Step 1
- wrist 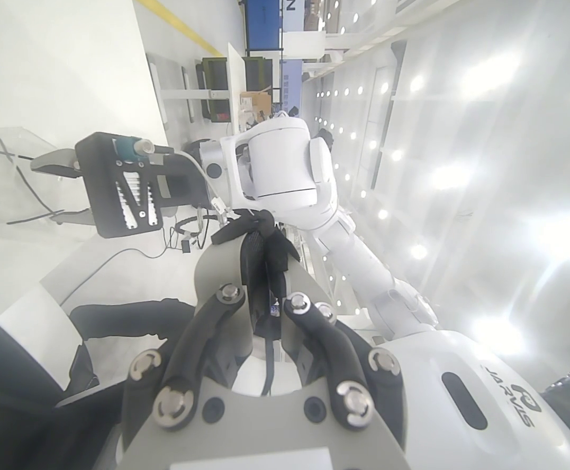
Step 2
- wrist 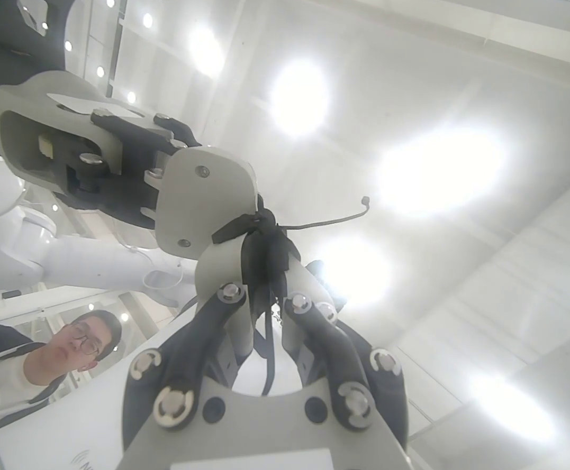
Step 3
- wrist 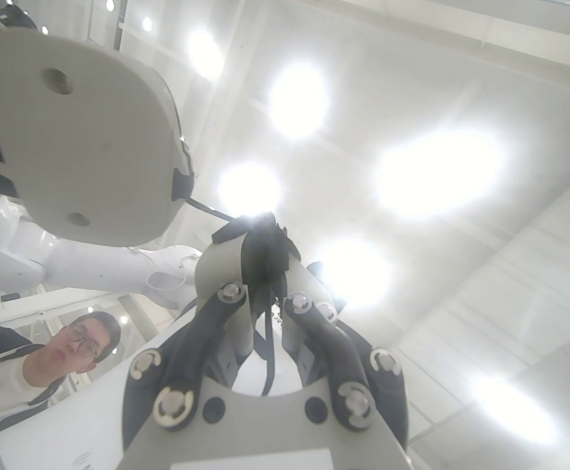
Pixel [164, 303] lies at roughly 0.50m from the camera.
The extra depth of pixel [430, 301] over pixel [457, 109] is 0.59m.
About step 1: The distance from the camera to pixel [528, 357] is 3.32m.
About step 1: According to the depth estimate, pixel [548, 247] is 3.20m from the camera.
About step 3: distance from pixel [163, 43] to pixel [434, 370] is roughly 7.41m
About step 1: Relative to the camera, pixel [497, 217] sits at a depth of 3.68m.
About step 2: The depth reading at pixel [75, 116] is 0.09m.
